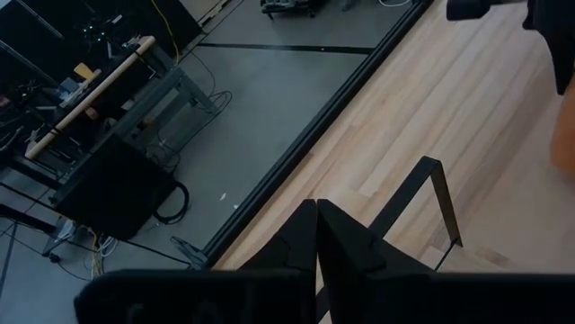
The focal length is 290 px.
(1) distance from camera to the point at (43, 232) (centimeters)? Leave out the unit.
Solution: 309.6
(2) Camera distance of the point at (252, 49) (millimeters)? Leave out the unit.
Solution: 3709
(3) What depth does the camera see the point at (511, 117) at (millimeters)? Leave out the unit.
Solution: 366
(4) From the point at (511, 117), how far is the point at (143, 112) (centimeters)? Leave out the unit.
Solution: 255.4
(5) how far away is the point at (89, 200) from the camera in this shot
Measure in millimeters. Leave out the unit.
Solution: 2066
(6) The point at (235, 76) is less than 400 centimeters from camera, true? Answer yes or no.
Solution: Yes
